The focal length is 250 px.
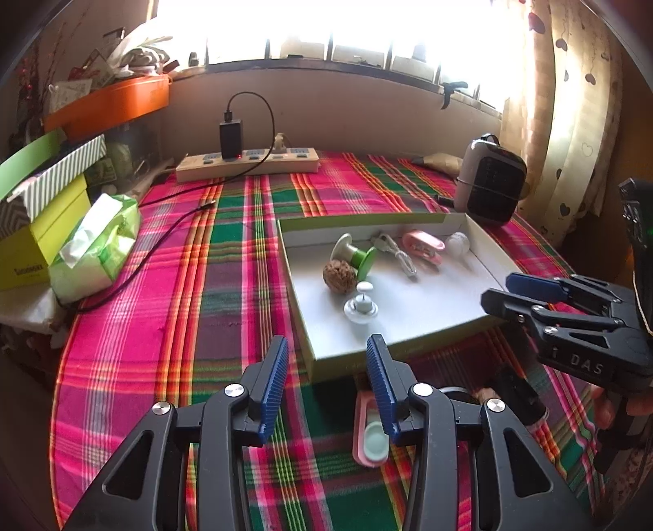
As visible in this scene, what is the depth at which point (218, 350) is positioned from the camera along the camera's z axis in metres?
0.17

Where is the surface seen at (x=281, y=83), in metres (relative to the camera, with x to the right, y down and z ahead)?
(-0.098, -0.424, 0.422)

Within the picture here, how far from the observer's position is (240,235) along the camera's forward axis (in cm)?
26.3

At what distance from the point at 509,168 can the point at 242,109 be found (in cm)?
53.3

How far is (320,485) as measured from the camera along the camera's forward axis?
0.363 feet

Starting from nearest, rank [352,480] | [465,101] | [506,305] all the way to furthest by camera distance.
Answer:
1. [352,480]
2. [506,305]
3. [465,101]

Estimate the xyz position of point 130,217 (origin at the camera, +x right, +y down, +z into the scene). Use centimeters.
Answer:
(-23.1, -7.2, 22.5)

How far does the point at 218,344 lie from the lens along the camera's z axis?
0.17 m

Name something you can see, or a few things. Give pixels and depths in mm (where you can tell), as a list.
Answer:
- black charger (231, 139): 359 mm
- tissue pack (98, 244)
- pale green cap (371, 437): 117 mm
- walnut (338, 277): 199 mm
- green-and-white spool (358, 257): 215 mm
- small heater (489, 184): 305 mm

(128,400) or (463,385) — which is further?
(463,385)

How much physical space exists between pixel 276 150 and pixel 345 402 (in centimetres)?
41.2

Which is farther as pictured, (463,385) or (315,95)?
(315,95)

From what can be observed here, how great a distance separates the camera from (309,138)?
0.52 meters

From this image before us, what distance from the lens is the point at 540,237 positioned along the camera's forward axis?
0.38 metres

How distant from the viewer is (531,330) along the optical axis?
110 mm

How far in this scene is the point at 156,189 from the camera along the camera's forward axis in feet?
1.15

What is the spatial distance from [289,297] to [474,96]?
738 millimetres

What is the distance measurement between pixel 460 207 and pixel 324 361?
340 mm
